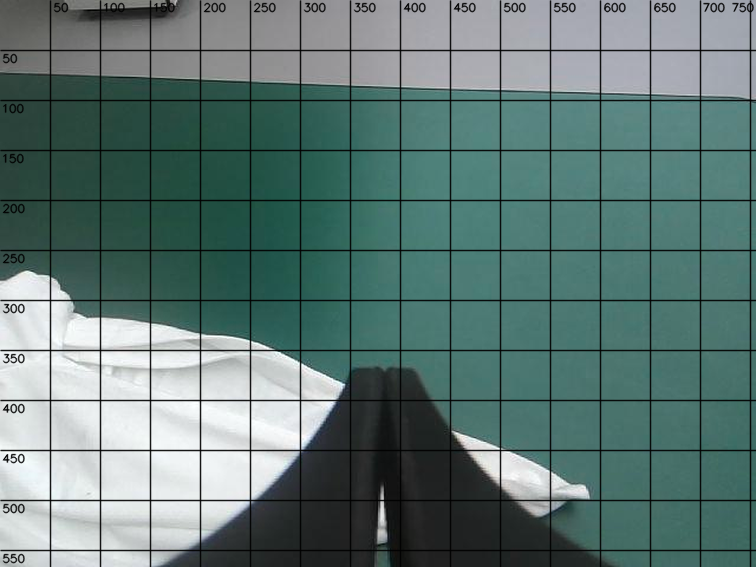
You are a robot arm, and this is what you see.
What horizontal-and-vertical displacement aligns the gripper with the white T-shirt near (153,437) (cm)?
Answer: Left by 17.1 centimeters / down by 21.3 centimeters.
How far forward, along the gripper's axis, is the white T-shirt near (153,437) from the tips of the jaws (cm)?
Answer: About 26.5 centimeters.
